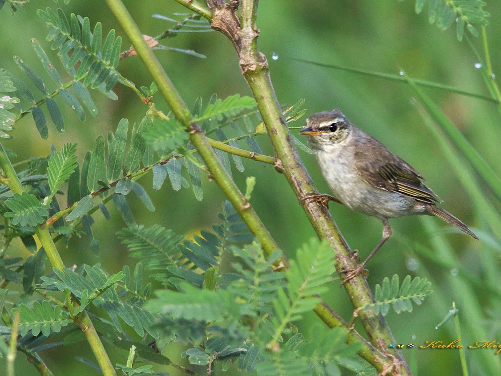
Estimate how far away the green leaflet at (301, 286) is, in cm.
379.9
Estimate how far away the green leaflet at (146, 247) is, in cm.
585.6
